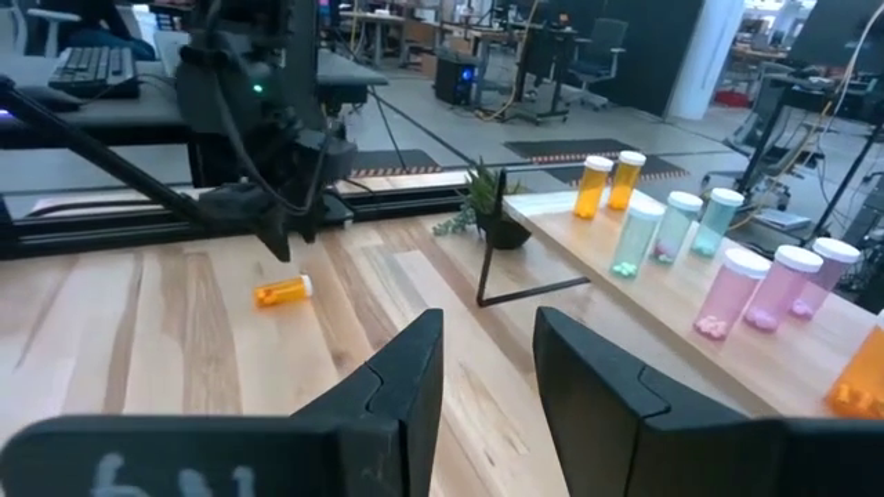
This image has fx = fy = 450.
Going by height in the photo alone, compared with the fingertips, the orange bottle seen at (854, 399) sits lower.
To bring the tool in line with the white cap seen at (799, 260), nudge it right.
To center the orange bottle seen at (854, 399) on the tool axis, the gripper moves 22.5 cm to the right and 11.5 cm down.
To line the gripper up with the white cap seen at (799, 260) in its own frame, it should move 22.9 cm to the right and 5.6 cm down.
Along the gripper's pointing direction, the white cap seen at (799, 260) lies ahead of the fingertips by 18.4 cm.
